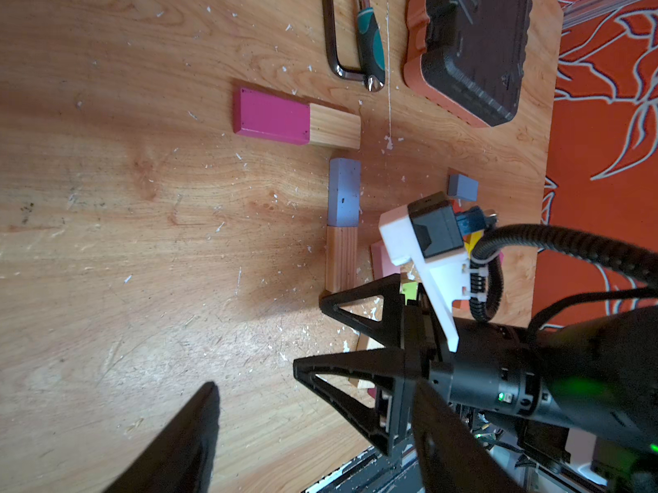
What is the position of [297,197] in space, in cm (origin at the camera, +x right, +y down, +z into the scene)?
(-2.8, -4.1, 24.4)

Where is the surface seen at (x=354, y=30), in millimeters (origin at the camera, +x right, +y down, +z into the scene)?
(24, -195, 262)

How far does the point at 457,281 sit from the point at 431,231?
0.04 metres

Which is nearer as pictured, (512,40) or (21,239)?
(21,239)

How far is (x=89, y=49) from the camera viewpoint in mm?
145

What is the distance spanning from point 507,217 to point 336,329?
0.43 meters

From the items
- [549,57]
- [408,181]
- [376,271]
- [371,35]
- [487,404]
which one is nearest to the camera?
[487,404]

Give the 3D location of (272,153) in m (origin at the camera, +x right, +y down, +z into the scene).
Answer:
(-0.047, -0.072, 0.224)

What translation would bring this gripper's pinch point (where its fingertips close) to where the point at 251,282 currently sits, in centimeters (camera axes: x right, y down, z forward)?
(-5.8, -2.1, 12.7)

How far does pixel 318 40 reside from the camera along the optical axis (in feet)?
0.78

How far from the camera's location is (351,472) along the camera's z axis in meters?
0.33

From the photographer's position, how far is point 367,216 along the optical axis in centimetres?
30.1

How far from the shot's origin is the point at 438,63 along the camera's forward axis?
0.28 m

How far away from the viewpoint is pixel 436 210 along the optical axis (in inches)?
6.91

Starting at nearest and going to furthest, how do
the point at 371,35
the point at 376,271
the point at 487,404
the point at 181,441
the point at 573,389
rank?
the point at 181,441, the point at 573,389, the point at 487,404, the point at 371,35, the point at 376,271

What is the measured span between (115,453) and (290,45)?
0.996 feet

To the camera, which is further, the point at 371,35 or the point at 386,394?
the point at 371,35

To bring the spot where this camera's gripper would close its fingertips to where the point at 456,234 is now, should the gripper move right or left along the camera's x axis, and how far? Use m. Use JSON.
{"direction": "right", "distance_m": 0.084}

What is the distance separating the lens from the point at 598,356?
0.15 meters

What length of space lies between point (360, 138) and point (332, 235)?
3.58 inches

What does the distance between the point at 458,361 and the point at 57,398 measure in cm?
24.8

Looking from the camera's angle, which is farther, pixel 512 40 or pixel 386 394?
pixel 512 40

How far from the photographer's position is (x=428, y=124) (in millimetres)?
352

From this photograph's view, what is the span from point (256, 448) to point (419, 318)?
0.583ft

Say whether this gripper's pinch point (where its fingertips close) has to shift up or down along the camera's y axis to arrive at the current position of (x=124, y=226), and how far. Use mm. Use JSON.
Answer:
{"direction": "up", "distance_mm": 60}

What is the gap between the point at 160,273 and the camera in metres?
0.18

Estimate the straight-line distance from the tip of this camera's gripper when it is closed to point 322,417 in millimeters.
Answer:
229
